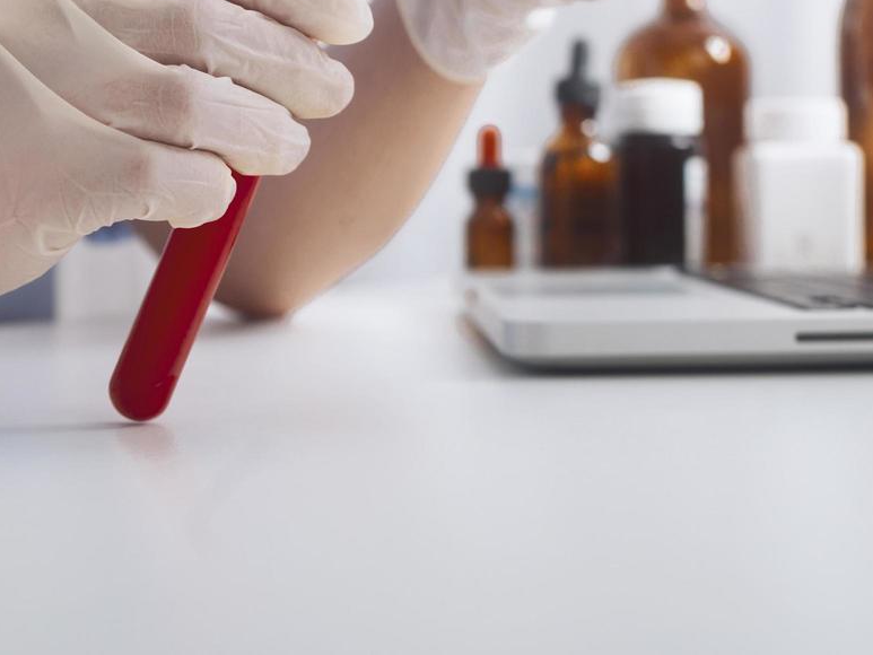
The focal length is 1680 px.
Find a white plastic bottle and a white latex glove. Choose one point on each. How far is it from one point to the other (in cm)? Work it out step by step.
White plastic bottle: at (800, 188), depth: about 75.2 cm
White latex glove: at (11, 133), depth: about 43.1 cm
Gap across the image: about 31.4 cm
Depth gap = 75.2 - 43.1 = 32.1 cm
Distance = sqrt(gap across the image^2 + depth gap^2) = sqrt(31.4^2 + 32.1^2) = 44.9 cm
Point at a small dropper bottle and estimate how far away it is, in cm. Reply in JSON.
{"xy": [578, 178], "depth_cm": 81.8}
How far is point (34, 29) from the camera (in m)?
0.441
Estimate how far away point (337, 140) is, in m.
0.631
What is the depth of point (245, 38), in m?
0.440
